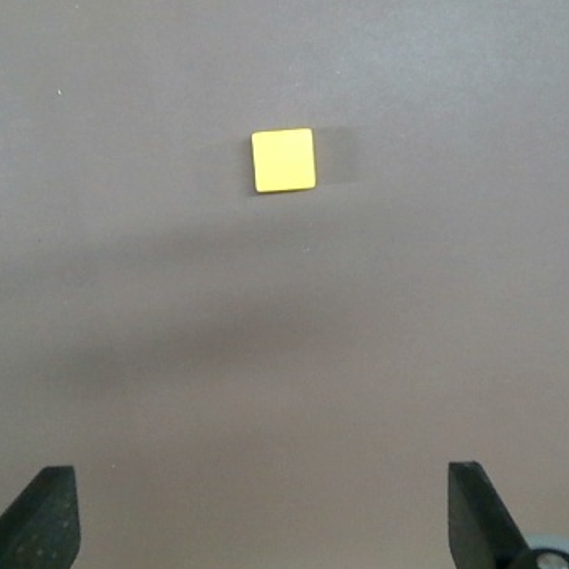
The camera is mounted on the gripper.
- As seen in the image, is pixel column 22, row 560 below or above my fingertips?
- below
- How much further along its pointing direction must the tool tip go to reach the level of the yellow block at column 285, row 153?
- 397 millimetres
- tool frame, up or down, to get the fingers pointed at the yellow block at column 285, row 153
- up
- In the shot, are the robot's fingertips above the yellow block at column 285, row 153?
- no
